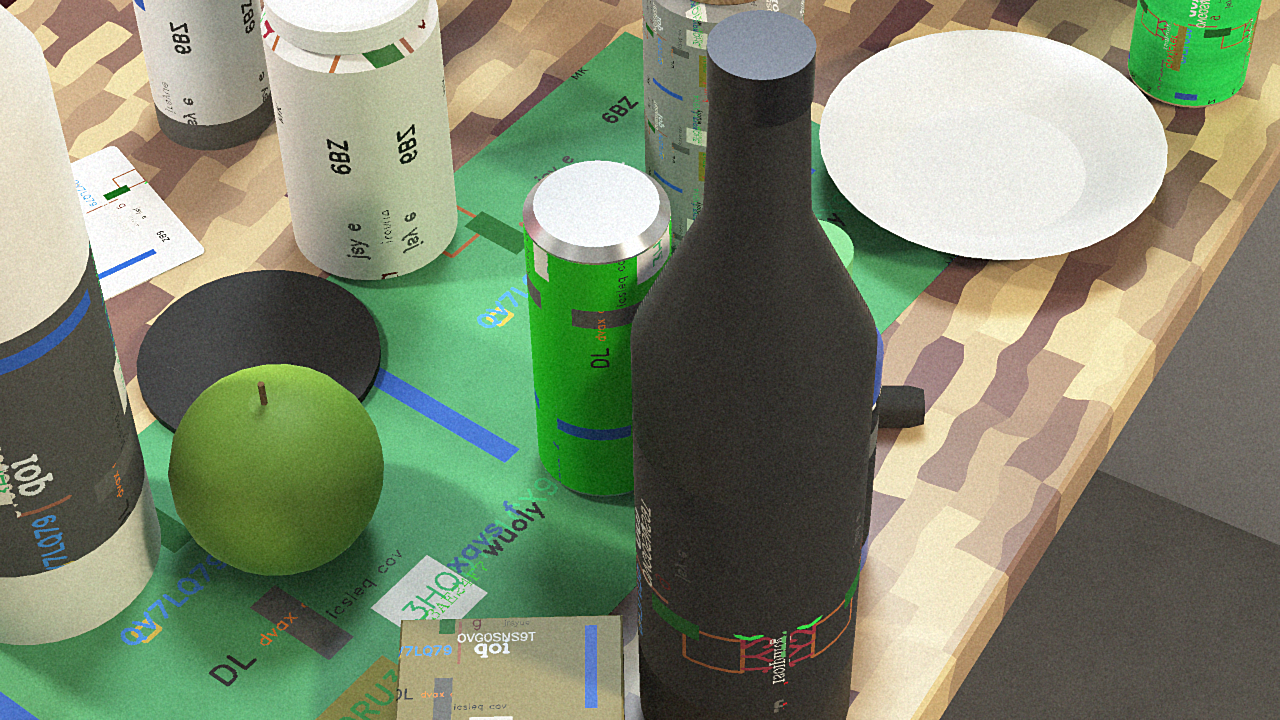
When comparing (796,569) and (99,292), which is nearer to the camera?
(796,569)

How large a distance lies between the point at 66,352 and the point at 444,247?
24.7 centimetres

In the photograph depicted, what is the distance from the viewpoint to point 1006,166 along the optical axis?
42.40 inches

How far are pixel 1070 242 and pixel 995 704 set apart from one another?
844mm

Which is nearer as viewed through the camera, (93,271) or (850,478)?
(850,478)

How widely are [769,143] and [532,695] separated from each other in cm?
26.0

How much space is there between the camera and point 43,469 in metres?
0.848

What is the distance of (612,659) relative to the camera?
2.841ft

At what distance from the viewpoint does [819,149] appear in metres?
1.093

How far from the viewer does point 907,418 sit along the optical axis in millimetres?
970

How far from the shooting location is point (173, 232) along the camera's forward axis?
3.482ft

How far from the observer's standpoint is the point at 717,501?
757mm

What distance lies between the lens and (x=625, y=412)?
917 millimetres

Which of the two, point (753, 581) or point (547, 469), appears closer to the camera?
point (753, 581)

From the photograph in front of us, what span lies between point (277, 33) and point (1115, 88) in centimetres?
37.6

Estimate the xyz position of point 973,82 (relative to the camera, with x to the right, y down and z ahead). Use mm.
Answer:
(150, -125, 1108)

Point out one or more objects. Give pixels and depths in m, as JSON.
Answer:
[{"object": "card", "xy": [128, 223], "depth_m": 1.066}, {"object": "coaster", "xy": [254, 336], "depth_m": 1.012}]

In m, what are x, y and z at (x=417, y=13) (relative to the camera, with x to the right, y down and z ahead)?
(-0.086, -0.135, 0.955)
